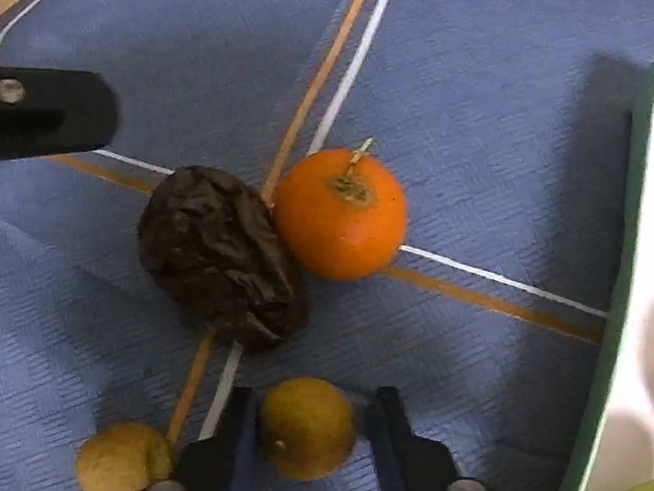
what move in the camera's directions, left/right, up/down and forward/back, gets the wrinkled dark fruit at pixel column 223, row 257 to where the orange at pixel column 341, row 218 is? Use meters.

Right: 0.029 metres, then up: 0.009 metres, then back: 0.002 metres.

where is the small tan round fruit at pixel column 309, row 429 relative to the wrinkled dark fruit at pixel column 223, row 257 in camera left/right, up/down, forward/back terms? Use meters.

Right: 0.021 metres, then down: 0.040 metres, then back: 0.008 metres.

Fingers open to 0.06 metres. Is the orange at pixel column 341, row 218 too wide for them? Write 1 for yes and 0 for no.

0

